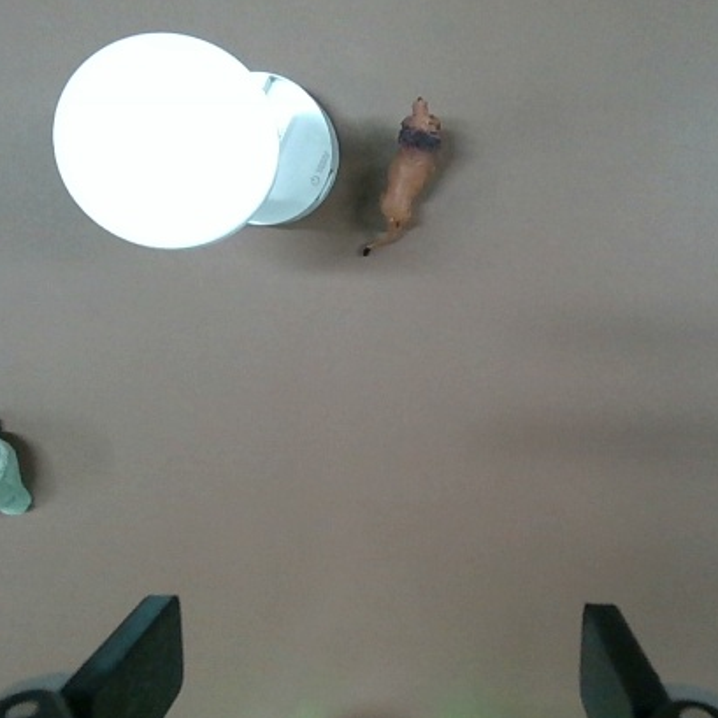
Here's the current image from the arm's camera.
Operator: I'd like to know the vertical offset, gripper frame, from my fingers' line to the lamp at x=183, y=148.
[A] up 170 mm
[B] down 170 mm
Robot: A
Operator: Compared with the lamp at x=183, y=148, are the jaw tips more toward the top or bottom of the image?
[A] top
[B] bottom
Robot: B
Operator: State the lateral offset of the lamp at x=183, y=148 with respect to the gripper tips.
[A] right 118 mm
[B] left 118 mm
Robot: B
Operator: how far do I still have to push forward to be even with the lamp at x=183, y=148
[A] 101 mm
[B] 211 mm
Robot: B
